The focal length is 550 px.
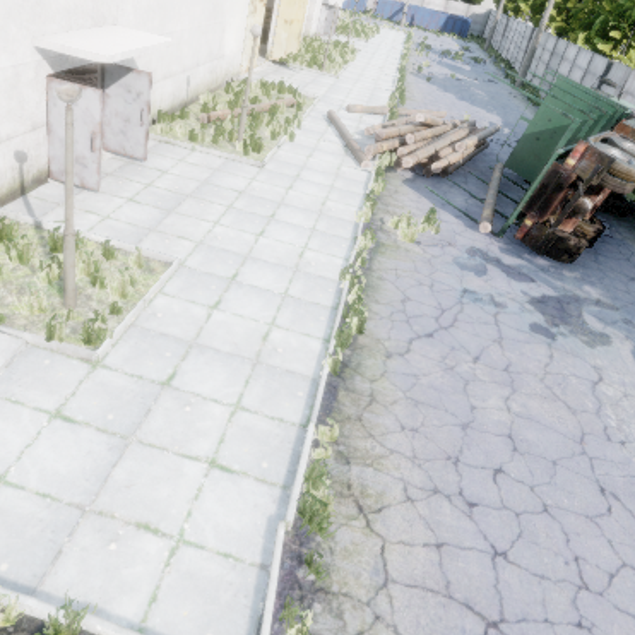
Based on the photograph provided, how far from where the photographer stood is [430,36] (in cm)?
5979

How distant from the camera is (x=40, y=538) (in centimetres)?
545

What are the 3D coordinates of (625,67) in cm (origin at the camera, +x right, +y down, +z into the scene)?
(1423, -1170, 2510)

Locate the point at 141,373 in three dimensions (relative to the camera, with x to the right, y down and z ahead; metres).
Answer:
(-2.44, 0.74, 7.52)

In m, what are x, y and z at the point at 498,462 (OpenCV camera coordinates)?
(2.42, 1.91, 7.75)

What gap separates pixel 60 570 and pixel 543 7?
6450cm

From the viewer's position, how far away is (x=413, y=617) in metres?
5.76

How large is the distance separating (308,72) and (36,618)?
2780 cm

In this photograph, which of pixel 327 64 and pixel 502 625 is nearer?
pixel 502 625

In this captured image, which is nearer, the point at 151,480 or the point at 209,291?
the point at 151,480

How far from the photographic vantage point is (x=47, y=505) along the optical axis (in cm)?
573

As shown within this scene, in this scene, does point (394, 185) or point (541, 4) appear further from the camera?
point (541, 4)

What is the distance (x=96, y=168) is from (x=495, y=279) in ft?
29.5

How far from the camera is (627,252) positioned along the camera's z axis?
15513 mm

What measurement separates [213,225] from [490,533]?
7.80m

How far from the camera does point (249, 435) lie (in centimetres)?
710

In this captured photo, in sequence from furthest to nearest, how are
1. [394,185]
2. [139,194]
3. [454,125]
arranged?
[454,125] → [394,185] → [139,194]

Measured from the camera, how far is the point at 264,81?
75.5ft

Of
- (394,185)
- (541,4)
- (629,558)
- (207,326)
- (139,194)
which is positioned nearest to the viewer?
(629,558)

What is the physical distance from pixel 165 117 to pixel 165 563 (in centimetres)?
1405

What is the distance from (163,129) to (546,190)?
34.6 ft

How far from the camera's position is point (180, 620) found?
204 inches

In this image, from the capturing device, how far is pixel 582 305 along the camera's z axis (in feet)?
40.1
